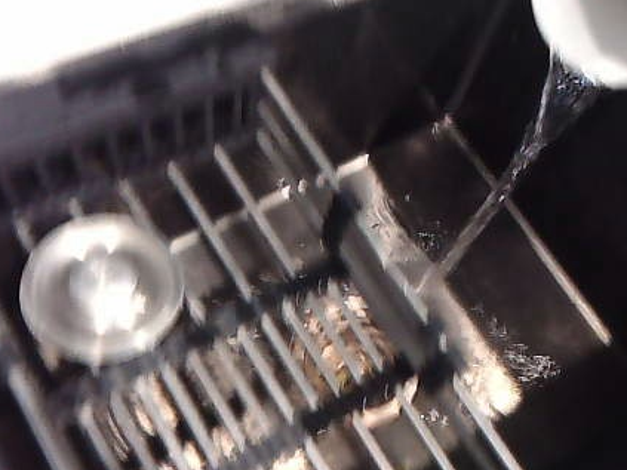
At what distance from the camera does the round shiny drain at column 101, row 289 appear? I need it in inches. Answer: Around 15.0 in.
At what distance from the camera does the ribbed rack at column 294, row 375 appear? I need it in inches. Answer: Around 15.9 in.
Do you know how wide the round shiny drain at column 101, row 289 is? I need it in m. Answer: roughly 0.089 m
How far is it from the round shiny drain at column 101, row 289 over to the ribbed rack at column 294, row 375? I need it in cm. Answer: My estimate is 12.0 cm.
